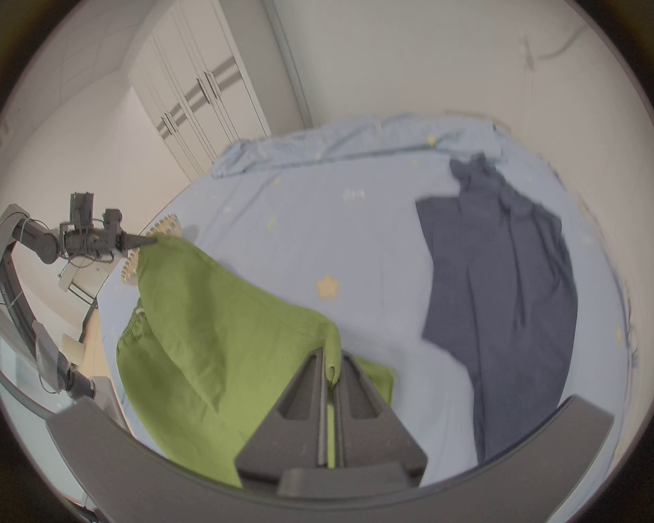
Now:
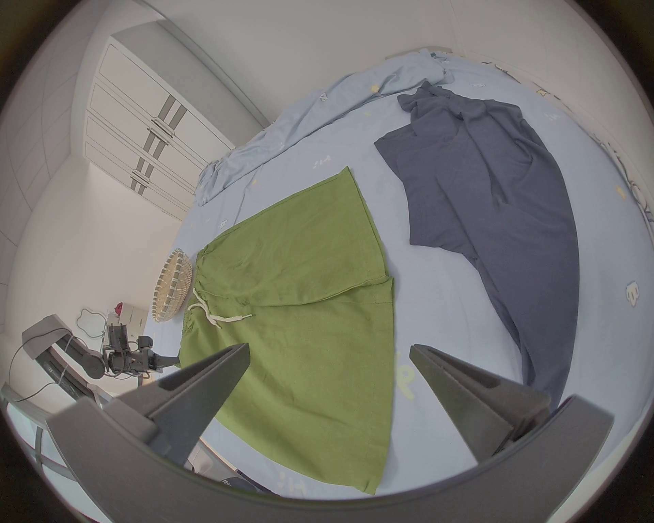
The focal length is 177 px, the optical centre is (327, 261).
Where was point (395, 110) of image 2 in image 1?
[445, 173]
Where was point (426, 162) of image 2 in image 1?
[463, 248]
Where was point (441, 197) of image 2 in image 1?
[467, 296]
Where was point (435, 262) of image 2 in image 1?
[437, 366]
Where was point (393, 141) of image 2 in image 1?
[436, 209]
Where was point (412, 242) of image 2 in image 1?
[424, 337]
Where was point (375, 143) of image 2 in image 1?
[416, 202]
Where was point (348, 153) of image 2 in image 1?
[385, 198]
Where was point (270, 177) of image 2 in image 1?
[294, 184]
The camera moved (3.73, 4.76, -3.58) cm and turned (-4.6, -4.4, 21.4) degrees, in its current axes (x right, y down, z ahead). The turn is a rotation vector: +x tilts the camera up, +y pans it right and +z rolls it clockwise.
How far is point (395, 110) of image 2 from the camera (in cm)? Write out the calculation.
Same point in image 1: (445, 173)
Lens distortion: too large to triangulate
Depth ≈ 36.9 cm
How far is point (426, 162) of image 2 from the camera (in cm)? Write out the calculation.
Same point in image 1: (463, 248)
Lens distortion: too large to triangulate
Depth ≈ 24.4 cm
